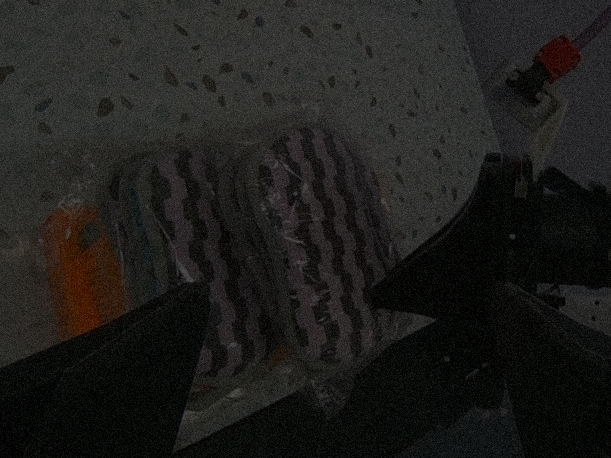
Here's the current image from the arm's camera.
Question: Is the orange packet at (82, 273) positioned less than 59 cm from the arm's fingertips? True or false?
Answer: true

